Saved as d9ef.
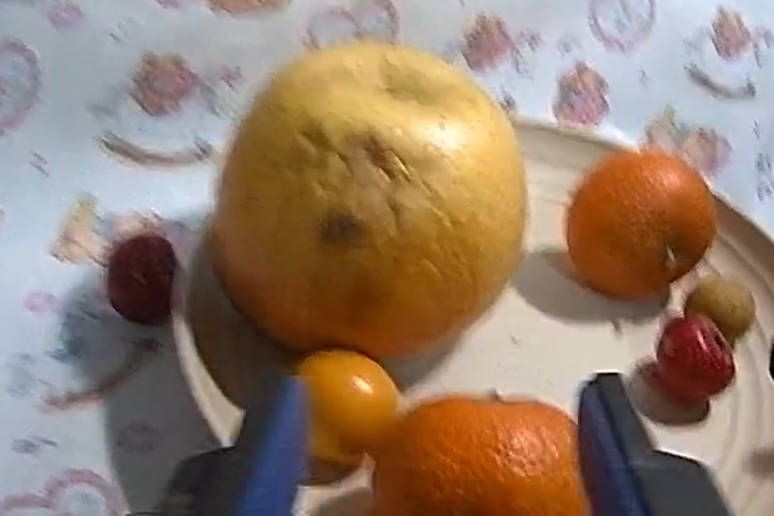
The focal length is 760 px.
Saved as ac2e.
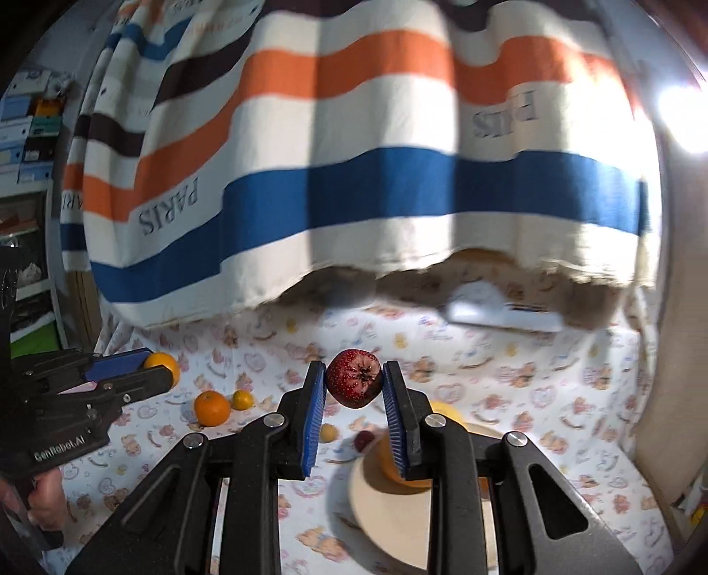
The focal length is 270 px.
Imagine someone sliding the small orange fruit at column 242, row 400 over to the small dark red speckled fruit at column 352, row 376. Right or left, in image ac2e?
right
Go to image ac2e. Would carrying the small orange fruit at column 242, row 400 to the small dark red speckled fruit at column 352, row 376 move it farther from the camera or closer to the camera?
closer
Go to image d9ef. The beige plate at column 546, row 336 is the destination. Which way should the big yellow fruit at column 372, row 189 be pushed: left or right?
right
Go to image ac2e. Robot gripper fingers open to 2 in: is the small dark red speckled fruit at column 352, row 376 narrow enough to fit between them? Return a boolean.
True
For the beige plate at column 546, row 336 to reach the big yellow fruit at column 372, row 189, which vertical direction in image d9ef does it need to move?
up
